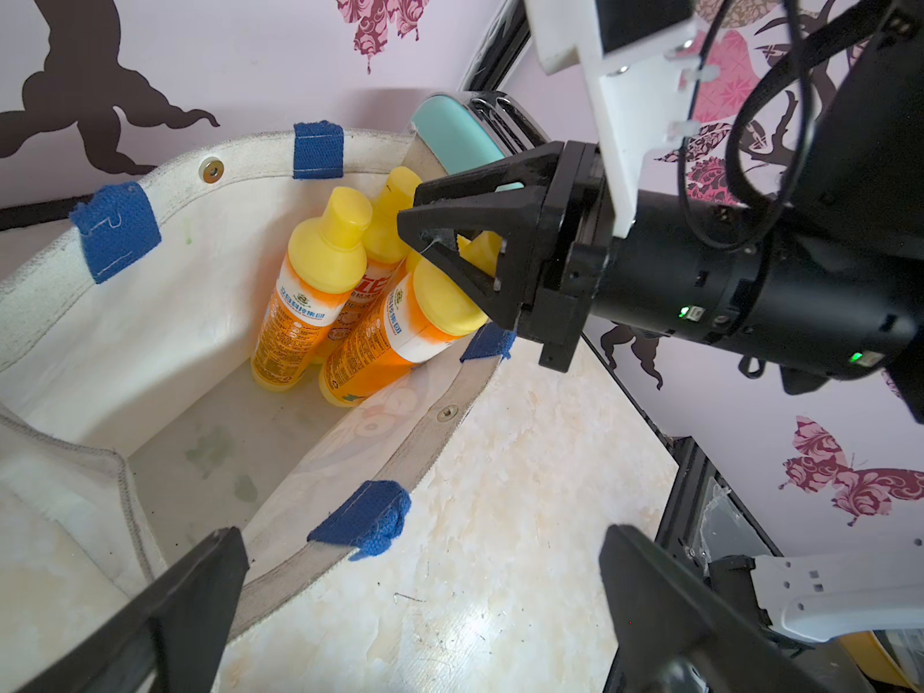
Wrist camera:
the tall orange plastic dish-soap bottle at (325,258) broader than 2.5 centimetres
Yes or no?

yes

